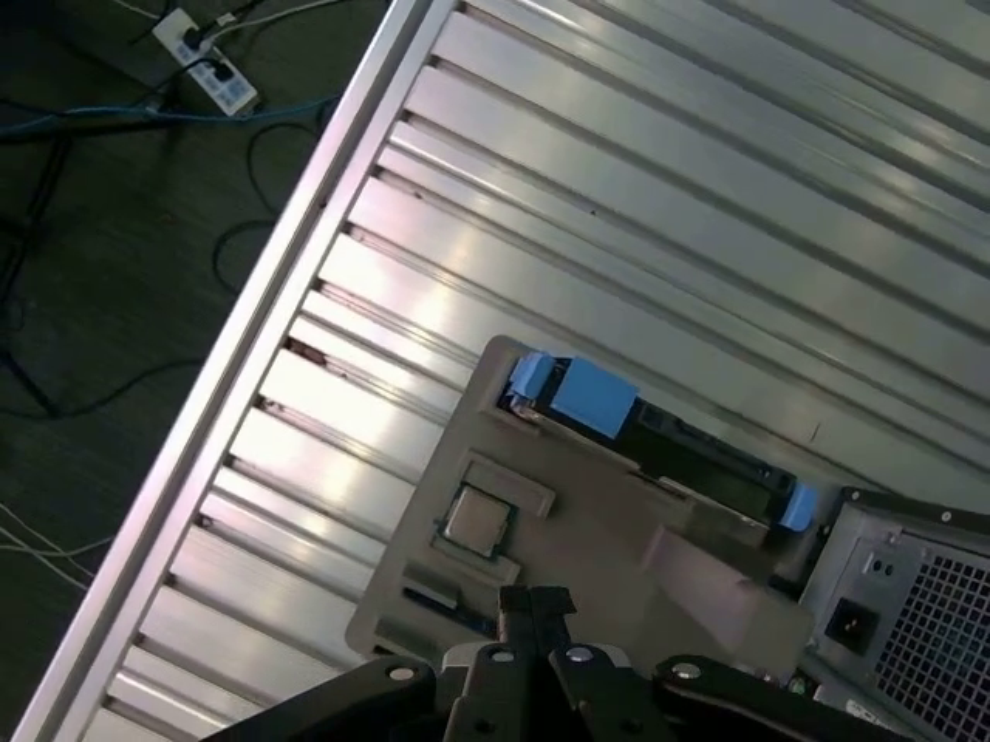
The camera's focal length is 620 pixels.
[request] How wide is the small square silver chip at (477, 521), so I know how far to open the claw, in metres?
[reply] 0.03
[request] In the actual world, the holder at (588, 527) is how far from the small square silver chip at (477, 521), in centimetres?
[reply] 7
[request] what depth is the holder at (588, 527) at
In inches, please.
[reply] 14
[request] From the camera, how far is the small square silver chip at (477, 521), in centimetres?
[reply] 36
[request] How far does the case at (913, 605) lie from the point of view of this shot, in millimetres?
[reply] 307
